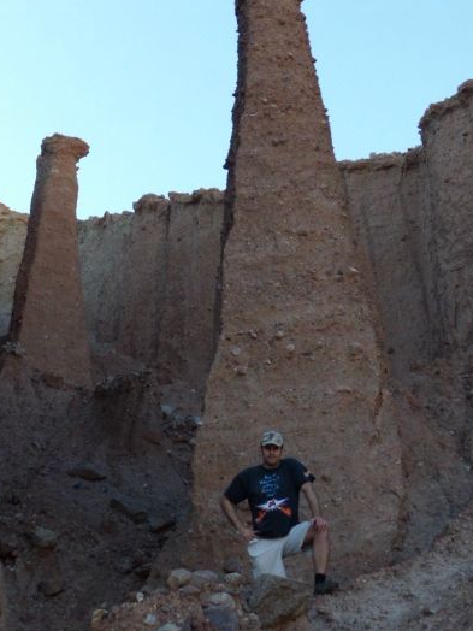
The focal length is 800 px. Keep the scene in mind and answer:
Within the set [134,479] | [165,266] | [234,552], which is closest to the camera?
[234,552]

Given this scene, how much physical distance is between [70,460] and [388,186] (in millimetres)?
9627

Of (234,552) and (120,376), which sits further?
(120,376)

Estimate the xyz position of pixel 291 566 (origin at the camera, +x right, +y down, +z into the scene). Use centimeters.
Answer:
(43, 199, 643)

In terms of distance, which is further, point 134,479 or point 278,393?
point 134,479

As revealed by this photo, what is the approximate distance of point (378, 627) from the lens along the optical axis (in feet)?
16.1

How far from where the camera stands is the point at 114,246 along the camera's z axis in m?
22.9

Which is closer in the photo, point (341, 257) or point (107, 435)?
point (341, 257)

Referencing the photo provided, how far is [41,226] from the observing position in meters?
16.6

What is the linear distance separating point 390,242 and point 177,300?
5.49 metres

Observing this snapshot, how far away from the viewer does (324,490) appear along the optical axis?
6729mm

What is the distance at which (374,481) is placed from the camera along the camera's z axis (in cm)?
680

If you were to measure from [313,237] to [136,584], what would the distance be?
12.5 feet

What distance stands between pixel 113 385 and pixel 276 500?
306 inches

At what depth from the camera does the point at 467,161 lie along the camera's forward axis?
521 inches

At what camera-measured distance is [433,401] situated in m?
8.29

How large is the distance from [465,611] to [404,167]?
45.8 feet

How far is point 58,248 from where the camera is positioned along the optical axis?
647 inches

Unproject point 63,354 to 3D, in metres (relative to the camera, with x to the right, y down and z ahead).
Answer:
(-3.37, 0.76, 15.39)

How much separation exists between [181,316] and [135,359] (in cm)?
160

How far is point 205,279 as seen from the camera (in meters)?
19.4

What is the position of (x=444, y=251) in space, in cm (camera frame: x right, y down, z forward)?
(319, -99, 1279)

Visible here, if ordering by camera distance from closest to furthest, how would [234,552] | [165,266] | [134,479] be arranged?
[234,552]
[134,479]
[165,266]
